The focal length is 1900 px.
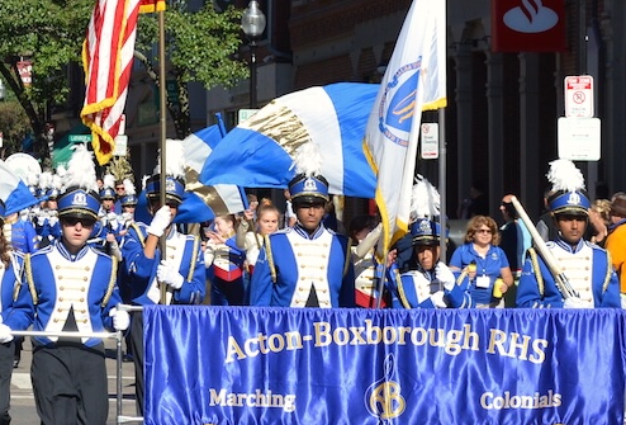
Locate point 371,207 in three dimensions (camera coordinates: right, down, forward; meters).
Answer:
(0.89, -0.08, 28.74)

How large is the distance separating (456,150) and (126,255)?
75.7 ft

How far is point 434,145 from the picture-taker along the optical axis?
24746 millimetres

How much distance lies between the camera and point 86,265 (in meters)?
10.9

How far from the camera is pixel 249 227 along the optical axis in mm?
19559

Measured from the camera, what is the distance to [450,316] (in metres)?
10.8

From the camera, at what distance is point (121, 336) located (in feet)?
34.7

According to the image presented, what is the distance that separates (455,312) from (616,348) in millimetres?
923

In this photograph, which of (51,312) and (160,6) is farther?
(160,6)

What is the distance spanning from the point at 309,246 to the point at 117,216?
10395 millimetres

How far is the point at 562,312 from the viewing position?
1070 cm

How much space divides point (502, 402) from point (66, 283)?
2568 mm

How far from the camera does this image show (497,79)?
33.7 meters

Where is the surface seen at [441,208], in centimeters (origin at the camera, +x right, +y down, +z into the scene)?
(111, -3, 1648)

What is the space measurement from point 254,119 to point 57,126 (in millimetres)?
62004

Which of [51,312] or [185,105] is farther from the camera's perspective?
[185,105]

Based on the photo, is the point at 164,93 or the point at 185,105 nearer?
the point at 164,93

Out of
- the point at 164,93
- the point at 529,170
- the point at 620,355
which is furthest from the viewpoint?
the point at 529,170

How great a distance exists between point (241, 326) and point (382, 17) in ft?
97.3

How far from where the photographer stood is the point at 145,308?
1061 cm

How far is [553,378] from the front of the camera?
35.1ft

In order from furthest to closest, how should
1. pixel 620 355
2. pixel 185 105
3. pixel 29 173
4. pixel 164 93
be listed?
pixel 185 105 > pixel 29 173 > pixel 164 93 > pixel 620 355

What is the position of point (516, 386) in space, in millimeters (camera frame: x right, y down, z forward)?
(1147, 979, 10731)
